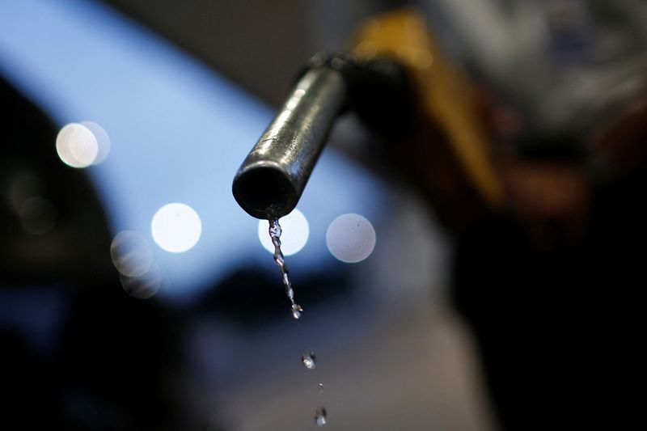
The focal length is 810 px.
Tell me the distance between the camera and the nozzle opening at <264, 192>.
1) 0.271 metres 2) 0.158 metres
1) 0.271 metres
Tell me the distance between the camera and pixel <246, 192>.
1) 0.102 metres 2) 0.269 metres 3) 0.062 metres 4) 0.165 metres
2) 0.269 metres
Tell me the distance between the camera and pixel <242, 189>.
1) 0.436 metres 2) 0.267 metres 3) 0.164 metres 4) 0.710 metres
2) 0.267 metres
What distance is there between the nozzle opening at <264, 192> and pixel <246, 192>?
0.006 metres.
